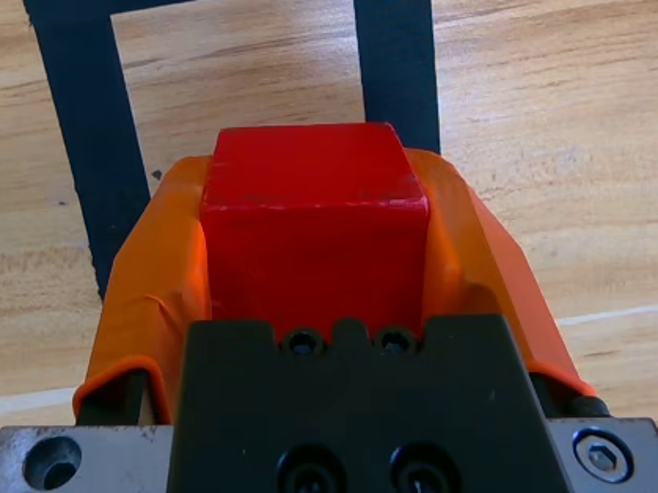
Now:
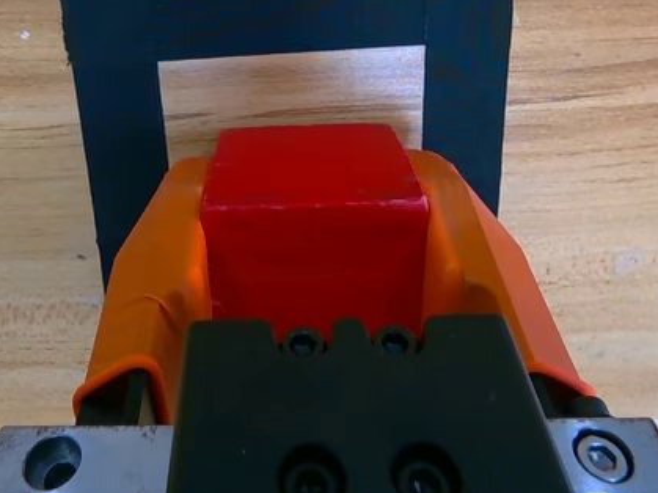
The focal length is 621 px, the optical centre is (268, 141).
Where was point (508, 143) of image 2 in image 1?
[439, 60]
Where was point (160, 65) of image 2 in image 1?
[113, 17]
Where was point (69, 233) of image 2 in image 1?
[49, 182]
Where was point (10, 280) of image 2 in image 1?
[1, 231]
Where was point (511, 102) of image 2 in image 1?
[437, 21]
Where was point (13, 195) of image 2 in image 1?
out of view
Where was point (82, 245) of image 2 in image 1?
[62, 193]
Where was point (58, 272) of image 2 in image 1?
[44, 220]
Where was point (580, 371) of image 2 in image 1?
[536, 271]
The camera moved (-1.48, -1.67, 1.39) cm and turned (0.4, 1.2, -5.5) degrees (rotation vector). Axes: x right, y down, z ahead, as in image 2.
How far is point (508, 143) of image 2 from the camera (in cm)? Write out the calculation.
In image 1: (439, 60)
Lens distortion: small
With the camera's turn undone = (439, 60) rotated by (-0.4, -1.2, 5.5) degrees = (432, 81)
Disparity in x = 432 - 508 = -76 px
Pixels from centre = 432 - 268 = 164 px
Depth = (focal length * move right - pixels from centre * move ahead) / disparity = (621 * (-1.48) - 164 * 1.39) / (-76) = (-919.08 - 227.96) / (-76) = -1147.04 / (-76) = 15.1 cm
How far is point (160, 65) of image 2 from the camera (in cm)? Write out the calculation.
In image 1: (113, 17)
Lens distortion: small
With the camera's turn undone = (113, 17) rotated by (-0.4, -1.2, 5.5) degrees = (112, 6)
Disparity in y = 6 - 65 = -59 px
Pixels from centre = 6 - 141 = -135 px
Depth = (focal length * move down - pixels from centre * move ahead) / disparity = (621 * (-1.67) - (-135) * 1.39) / (-59) = (-1037.07 - (-187.65)) / (-59) = -849.42 / (-59) = 14.4 cm
